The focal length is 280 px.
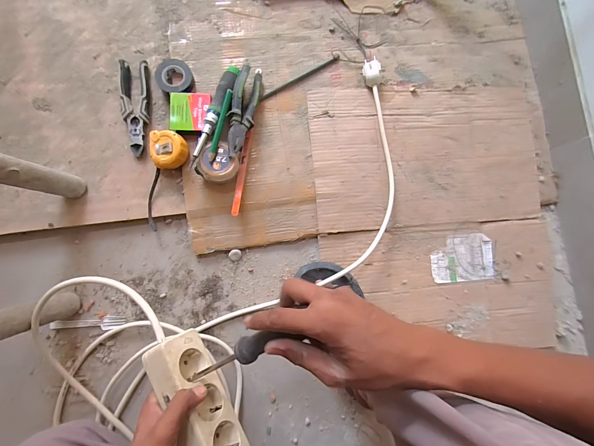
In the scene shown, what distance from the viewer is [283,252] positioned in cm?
57.2

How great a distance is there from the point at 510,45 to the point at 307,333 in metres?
0.80

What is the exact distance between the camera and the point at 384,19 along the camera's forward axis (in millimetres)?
614

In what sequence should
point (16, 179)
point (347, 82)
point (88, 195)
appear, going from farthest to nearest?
point (347, 82) > point (88, 195) > point (16, 179)

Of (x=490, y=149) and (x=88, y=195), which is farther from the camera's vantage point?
(x=490, y=149)

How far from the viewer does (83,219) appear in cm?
51.1

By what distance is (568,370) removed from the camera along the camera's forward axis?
0.24 meters

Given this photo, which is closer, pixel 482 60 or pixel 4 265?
pixel 4 265

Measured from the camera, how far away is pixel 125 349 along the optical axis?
51.9cm

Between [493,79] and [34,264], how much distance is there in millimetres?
1010

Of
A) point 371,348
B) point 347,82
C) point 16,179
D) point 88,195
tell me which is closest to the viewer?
point 371,348

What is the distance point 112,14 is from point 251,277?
1.942 feet

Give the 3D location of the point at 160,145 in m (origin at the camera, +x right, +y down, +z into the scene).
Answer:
(-0.248, -0.140, 0.511)

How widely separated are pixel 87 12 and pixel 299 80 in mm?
436

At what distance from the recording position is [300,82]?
58.2cm

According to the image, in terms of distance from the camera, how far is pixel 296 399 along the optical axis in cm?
53.7

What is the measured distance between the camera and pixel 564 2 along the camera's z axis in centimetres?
56.6

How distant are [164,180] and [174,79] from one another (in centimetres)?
20.2

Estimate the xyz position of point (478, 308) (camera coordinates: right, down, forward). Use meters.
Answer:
(0.380, 0.180, 0.591)

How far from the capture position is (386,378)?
226 millimetres

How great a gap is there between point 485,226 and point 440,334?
455mm

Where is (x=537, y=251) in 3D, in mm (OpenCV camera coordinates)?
(515, 62, 604)

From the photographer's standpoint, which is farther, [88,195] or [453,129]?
[453,129]
